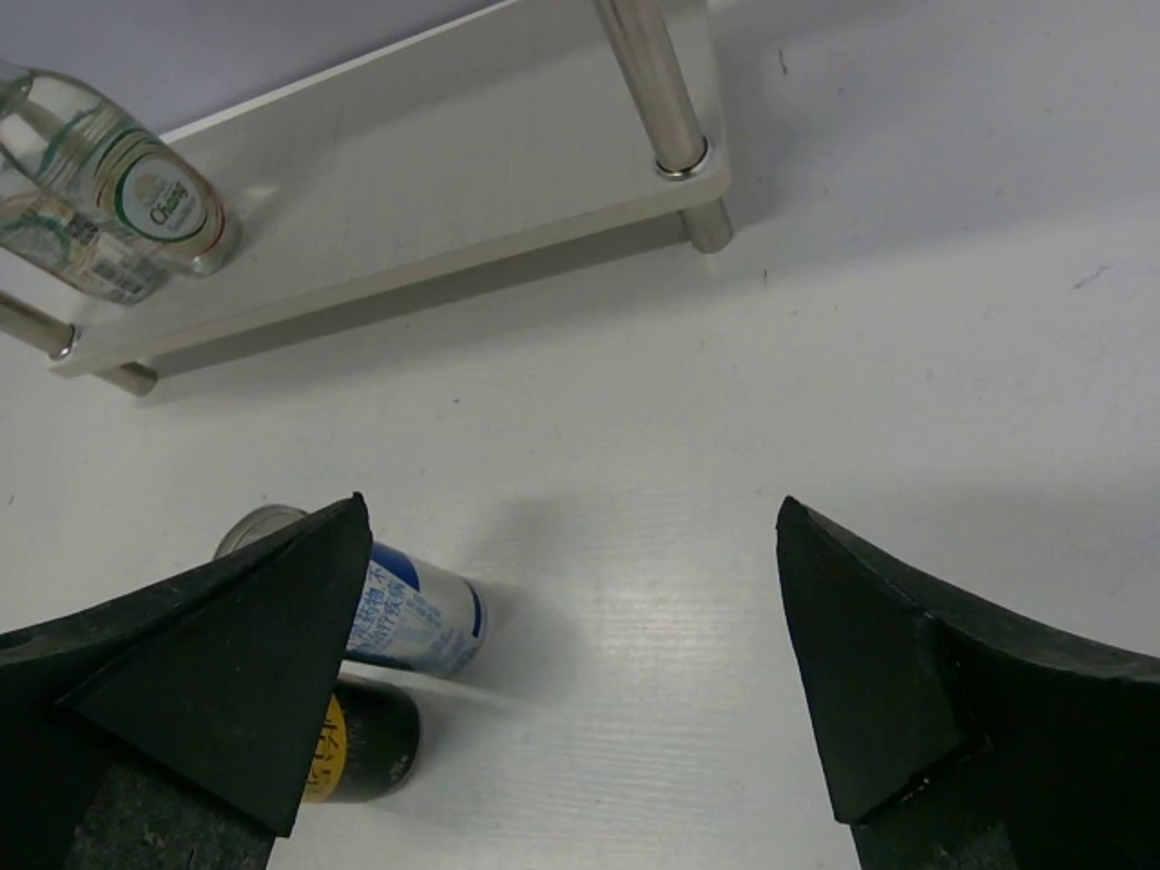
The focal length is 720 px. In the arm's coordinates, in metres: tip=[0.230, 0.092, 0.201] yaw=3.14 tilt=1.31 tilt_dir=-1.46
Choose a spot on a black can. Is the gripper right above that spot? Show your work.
Black can: pixel (368, 742)
Where the gripper would land: (758, 640)
Gap right in the picture: about -0.173 m
Gap up in the picture: about -0.042 m
Picture right, in the arm's axes = (cos(yaw), sin(yaw)) = (cos(3.14), sin(3.14)) = (-1.000, 0.002)
Picture up, in the arm's axes = (-sin(yaw), cos(yaw)) = (-0.002, -1.000)
Move = gap right * picture right + gap up * picture up = -0.173 * (-1.000, 0.002) + (-0.042) * (-0.002, -1.000) = (0.173, 0.042) m
Target = tip + move = (0.230, 0.092) + (0.173, 0.042) = (0.403, 0.134) m
Length of the move = sqrt(0.173^2 + 0.042^2) = 0.178 m
Lined up (within 0.02 m)? 0.178 >= 0.02, so no
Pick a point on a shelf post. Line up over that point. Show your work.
Shelf post: pixel (707, 231)
Where the gripper would land: (758, 640)
Gap right in the picture: about -0.005 m
Gap up in the picture: about 0.218 m
Picture right, in the arm's axes = (cos(yaw), sin(yaw)) = (cos(3.14), sin(3.14)) = (-1.000, 0.002)
Picture up, in the arm's axes = (-sin(yaw), cos(yaw)) = (-0.002, -1.000)
Move = gap right * picture right + gap up * picture up = -0.005 * (-1.000, 0.002) + 0.218 * (-0.002, -1.000) = (0.005, -0.218) m
Target = tip + move = (0.230, 0.092) + (0.005, -0.218) = (0.235, -0.126) m
Length of the move = sqrt(0.005^2 + (-0.218)^2) = 0.218 m
Lined up before the move (within 0.02 m)? 0.218 >= 0.02, so no
